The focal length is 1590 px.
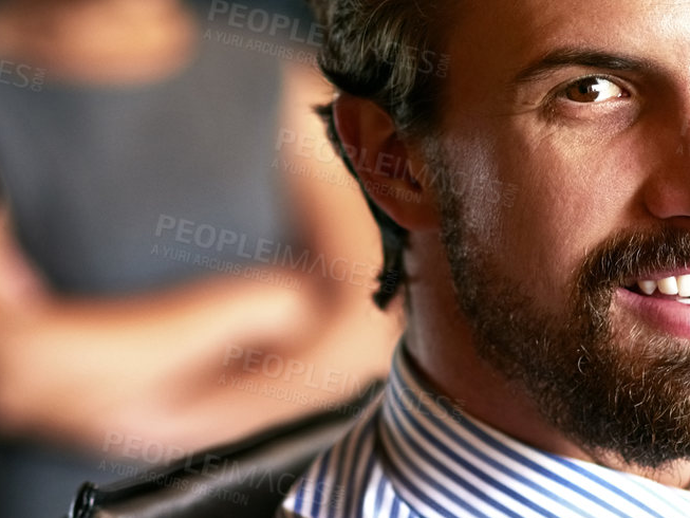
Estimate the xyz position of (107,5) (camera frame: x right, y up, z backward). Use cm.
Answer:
(-42, 45, -280)

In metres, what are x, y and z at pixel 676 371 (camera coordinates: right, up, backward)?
(0.21, -0.07, -1.01)

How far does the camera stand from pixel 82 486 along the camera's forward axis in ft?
3.36

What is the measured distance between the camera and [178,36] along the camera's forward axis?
283cm

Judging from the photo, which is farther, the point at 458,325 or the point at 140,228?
the point at 140,228

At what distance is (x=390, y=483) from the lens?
1051 millimetres

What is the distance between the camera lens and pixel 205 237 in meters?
2.79

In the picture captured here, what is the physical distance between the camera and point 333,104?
47.3 inches

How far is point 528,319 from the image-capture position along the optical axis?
1.02 m

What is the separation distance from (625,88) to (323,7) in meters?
0.27

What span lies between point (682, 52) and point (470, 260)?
0.63ft

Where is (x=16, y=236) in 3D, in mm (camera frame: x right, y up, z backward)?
(-559, 39, -2693)

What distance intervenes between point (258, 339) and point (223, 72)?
49 centimetres

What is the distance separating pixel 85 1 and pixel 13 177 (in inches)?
13.4

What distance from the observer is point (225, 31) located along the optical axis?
2.87m

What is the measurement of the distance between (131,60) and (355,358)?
65 cm

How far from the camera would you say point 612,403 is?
101cm

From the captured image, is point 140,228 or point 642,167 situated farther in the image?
point 140,228

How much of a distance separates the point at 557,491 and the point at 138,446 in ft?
5.69

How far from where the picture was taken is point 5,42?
9.04ft
